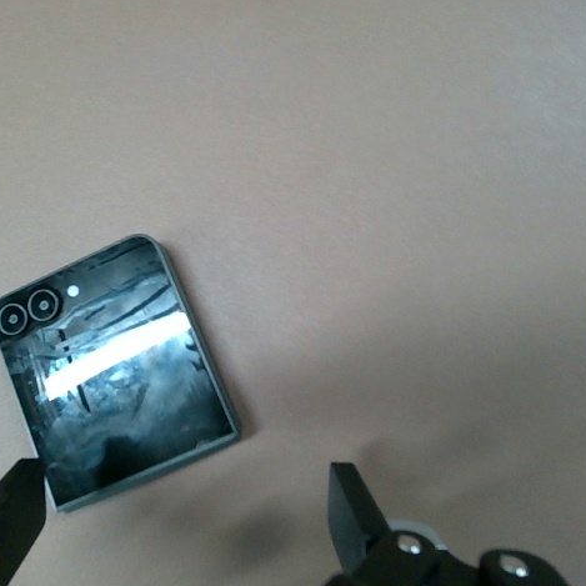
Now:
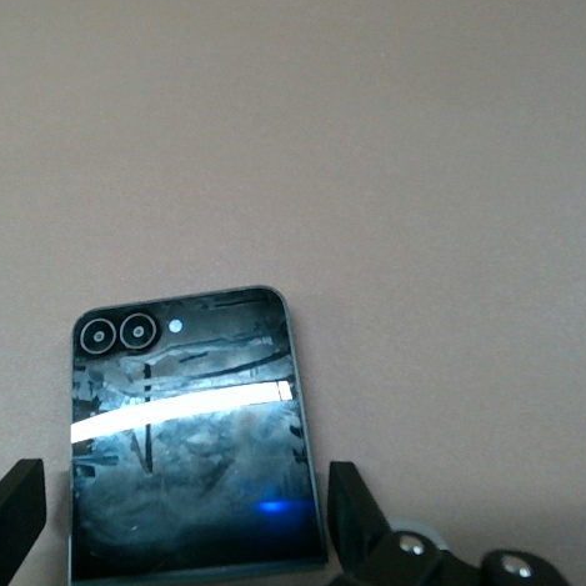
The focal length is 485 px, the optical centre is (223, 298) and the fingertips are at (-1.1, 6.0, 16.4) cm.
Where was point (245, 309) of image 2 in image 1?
[125, 259]
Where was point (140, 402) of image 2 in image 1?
[64, 362]
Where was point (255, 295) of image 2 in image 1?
[130, 245]
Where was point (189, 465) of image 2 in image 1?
[116, 398]
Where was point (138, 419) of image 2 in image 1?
[67, 377]
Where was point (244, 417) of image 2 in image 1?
[148, 349]
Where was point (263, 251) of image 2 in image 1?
[132, 199]
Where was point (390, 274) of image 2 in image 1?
[244, 188]
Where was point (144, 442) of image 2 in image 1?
[77, 392]
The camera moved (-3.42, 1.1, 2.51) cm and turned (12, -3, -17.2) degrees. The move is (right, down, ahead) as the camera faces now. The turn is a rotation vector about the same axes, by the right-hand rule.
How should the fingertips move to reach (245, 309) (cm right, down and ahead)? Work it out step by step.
Match in image 1: (125, 259)
Lens distortion: small
Without the rotation = (125, 259) rotated by (-12, 3, 17.2) degrees = (152, 336)
Parallax in x = 152 - 245 = -93 px
Pixels from centre = 152 - 223 = -71 px
Depth = (focal length × move right - pixels from centre × move ahead) / parallax = (485 × (-3.42) - (-71) × 2.51) / (-93) = (-1658.7 - (-178.21)) / (-93) = -1480.49 / (-93) = 15.9 cm
Right of the camera = (x - centre x) × depth / focal length = (245 - 223) × 15.9 / 485 = 0.7 cm
Down from the camera = (y - centre y) × depth / focal length = (309 - 298) × 15.9 / 485 = 0.4 cm
Offset = (right, down, depth) - fingertips = (0.7, 0.4, 15.9) - (-1.1, 6.0, 16.4) = (1.8, -5.6, -0.5) cm
Would closing now pinch that exact spot? no
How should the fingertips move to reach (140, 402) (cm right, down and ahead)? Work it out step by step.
Match in image 1: (64, 362)
Lens distortion: small
Without the rotation = (64, 362) rotated by (-12, 3, 17.2) degrees = (58, 418)
Parallax in x = 58 - 140 = -82 px
Pixels from centre = 58 - 223 = -165 px
Depth = (focal length × move right - pixels from centre × move ahead) / parallax = (485 × (-3.42) - (-165) × 2.51) / (-82) = (-1658.7 - (-414.15)) / (-82) = -1244.55 / (-82) = 15.2 cm
Right of the camera = (x - centre x) × depth / focal length = (140 - 223) × 15.2 / 485 = -2.6 cm
Down from the camera = (y - centre y) × depth / focal length = (402 - 298) × 15.2 / 485 = 3.3 cm
Offset = (right, down, depth) - fingertips = (-2.6, 3.3, 15.2) - (-1.1, 6.0, 16.4) = (-1.5, -2.7, -1.2) cm
Would closing now pinch that exact spot? no
